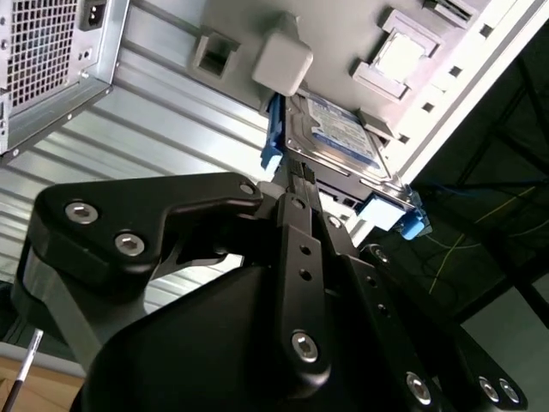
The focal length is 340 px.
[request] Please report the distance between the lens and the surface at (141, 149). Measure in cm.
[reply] 38.2 cm
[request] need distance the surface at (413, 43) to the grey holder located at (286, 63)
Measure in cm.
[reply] 16.9 cm
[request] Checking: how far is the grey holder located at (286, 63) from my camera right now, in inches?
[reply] 7.5 in
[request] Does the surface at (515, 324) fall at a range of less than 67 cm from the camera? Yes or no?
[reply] no
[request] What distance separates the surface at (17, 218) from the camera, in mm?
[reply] 441 mm
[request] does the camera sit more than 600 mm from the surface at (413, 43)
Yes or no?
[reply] no
